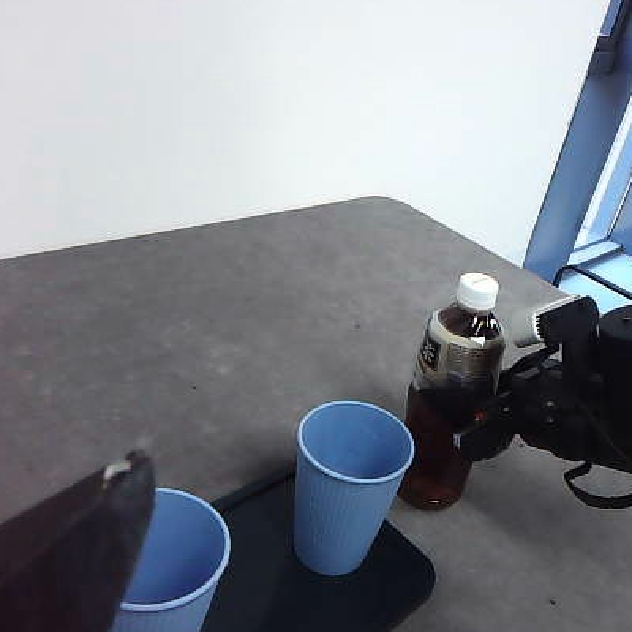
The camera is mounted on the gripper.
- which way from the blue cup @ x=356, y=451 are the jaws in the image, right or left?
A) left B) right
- B)
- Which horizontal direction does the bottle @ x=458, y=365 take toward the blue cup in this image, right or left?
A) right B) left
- B)
